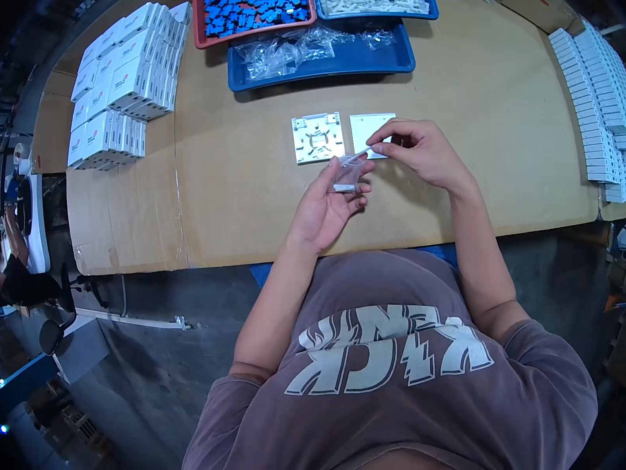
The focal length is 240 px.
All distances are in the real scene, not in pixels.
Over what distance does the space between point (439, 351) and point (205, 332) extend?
58.59 inches

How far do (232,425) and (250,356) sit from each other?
0.535 feet

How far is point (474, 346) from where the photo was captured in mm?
206

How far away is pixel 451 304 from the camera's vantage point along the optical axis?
317mm

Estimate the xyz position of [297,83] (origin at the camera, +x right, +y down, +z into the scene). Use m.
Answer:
(-0.034, -0.297, 0.405)

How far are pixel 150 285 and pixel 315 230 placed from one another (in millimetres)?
1530

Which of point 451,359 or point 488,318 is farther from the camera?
point 488,318

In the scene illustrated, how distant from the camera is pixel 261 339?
14.38 inches

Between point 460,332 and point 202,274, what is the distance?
1.349 metres

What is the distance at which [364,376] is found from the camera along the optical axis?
0.737ft

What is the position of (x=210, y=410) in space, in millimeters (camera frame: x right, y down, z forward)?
(-142, 233, 239)

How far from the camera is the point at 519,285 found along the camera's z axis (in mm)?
1035

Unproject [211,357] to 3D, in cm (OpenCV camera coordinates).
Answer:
(-69.2, 81.5, 137.0)

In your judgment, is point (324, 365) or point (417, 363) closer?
point (417, 363)

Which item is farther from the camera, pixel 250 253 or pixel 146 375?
pixel 146 375

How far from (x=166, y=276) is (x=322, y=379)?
4.780ft

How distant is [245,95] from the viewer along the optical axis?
1.344ft

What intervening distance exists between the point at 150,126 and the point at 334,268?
21.27 inches

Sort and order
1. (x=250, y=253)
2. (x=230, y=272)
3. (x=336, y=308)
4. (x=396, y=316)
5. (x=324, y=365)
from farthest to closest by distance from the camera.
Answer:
(x=230, y=272)
(x=250, y=253)
(x=336, y=308)
(x=396, y=316)
(x=324, y=365)

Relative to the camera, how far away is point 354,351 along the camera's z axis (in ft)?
0.835

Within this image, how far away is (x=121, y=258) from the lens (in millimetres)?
502

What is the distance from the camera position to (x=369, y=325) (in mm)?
286

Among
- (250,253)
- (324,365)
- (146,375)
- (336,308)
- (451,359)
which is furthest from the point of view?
(146,375)
